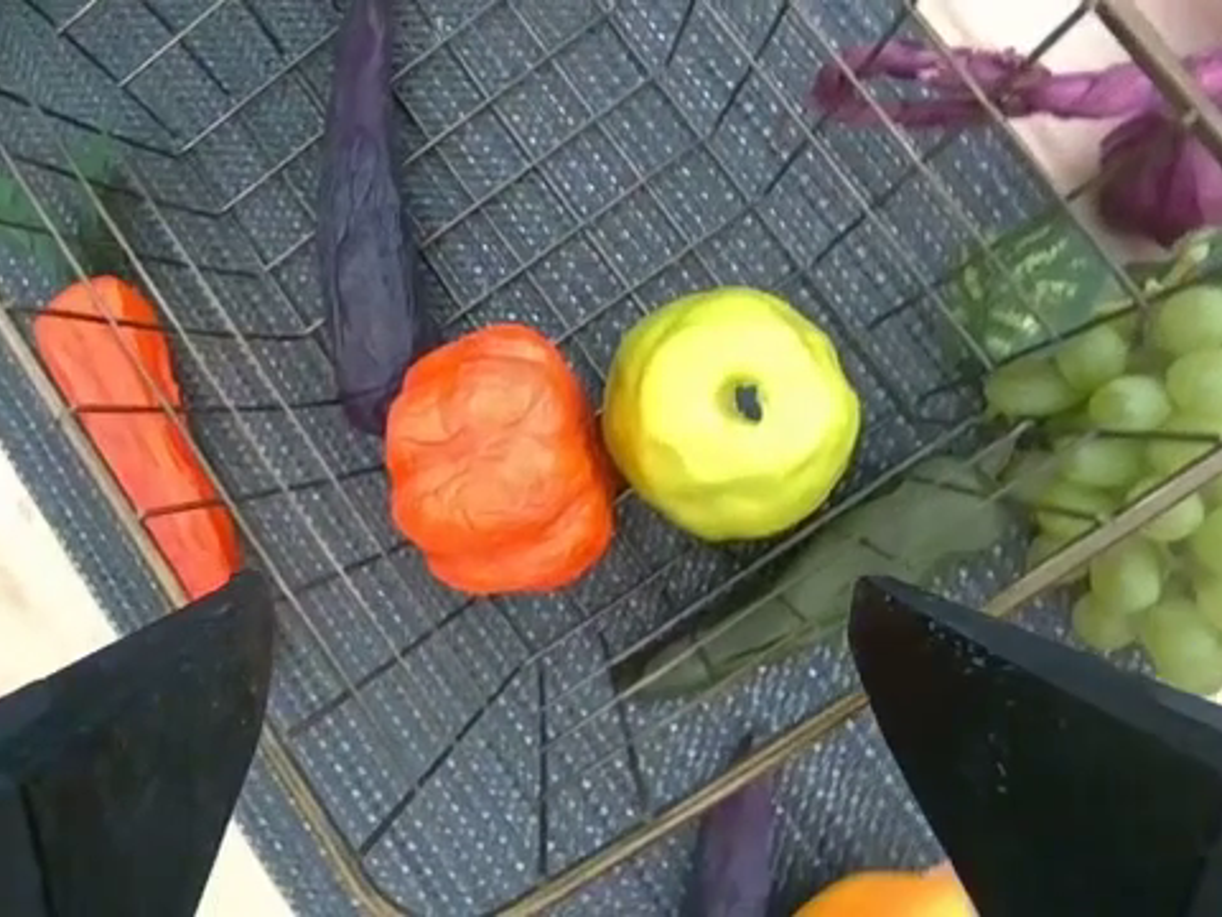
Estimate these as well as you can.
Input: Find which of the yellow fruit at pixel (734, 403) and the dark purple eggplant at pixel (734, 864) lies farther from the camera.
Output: The dark purple eggplant
